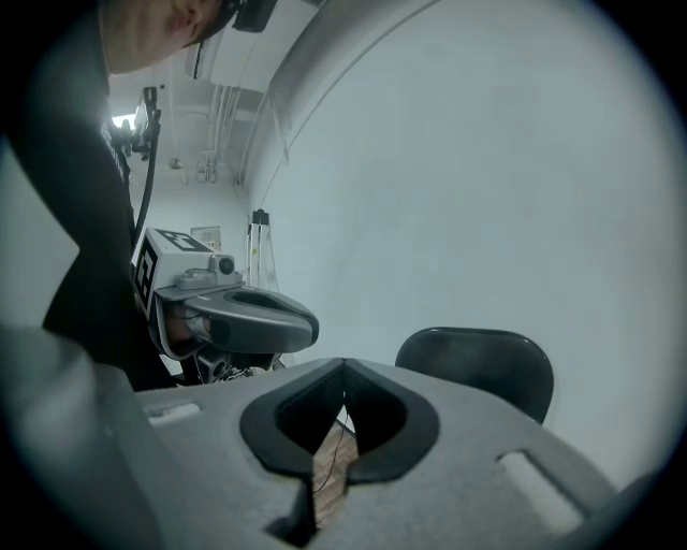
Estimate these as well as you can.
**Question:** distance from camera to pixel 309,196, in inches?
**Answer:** 34 inches

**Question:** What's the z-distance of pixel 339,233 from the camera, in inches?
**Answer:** 28 inches

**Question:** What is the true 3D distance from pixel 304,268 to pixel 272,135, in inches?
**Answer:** 60 inches

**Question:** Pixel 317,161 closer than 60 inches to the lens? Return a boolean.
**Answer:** true

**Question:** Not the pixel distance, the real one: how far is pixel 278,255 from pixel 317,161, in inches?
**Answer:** 34 inches

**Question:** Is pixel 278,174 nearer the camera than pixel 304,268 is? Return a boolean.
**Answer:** false

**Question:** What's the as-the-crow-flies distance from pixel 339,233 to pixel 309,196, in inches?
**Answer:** 14 inches

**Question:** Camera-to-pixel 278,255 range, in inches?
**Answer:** 54 inches

